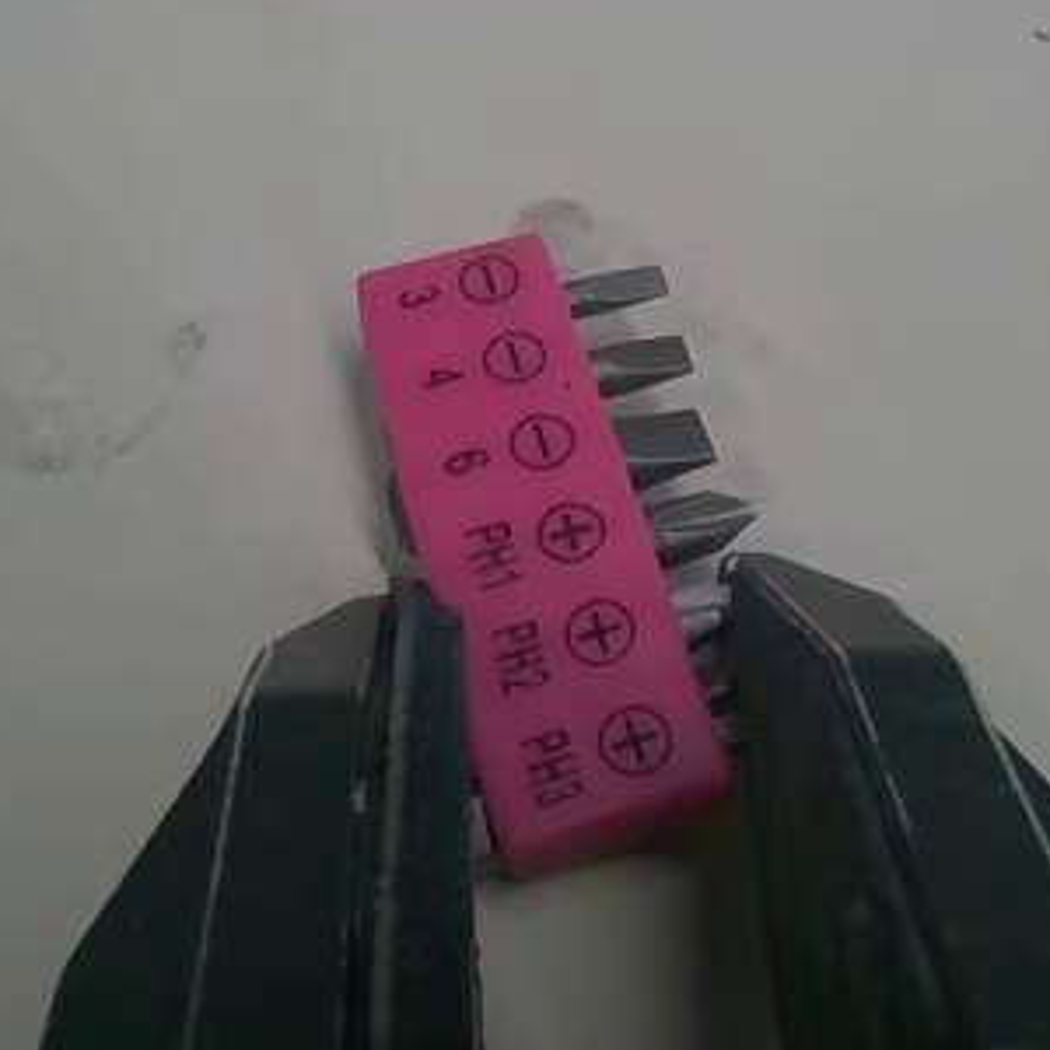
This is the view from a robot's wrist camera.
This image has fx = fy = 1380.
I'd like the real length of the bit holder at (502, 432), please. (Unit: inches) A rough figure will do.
I make the bit holder at (502, 432) about 2 in.
